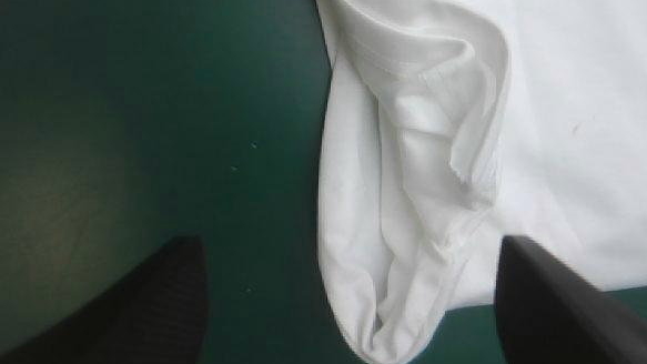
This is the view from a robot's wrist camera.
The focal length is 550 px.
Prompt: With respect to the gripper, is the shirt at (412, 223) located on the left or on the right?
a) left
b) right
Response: b

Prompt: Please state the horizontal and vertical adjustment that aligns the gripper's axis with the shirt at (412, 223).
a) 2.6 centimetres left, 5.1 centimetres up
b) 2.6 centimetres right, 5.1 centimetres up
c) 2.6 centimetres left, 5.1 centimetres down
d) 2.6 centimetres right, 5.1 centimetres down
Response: d

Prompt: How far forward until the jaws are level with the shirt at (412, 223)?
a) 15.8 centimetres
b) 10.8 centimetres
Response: b

